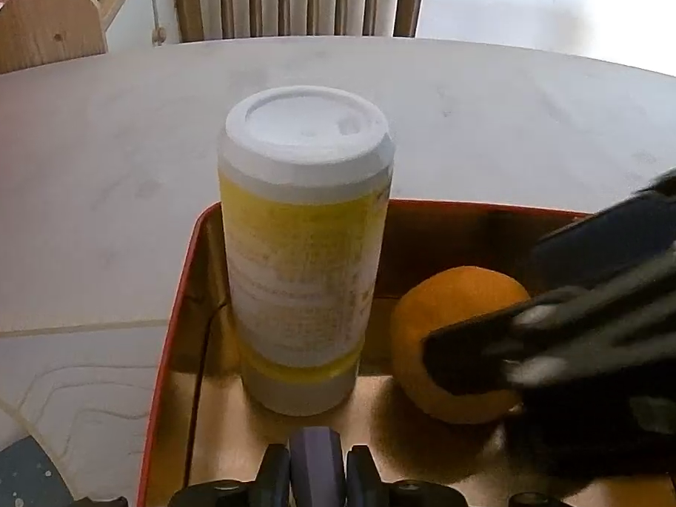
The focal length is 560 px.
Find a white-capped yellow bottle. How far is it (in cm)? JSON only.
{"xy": [303, 155], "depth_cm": 12.2}
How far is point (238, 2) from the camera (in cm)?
88.2
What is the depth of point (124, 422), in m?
0.204
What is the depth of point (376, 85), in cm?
37.7
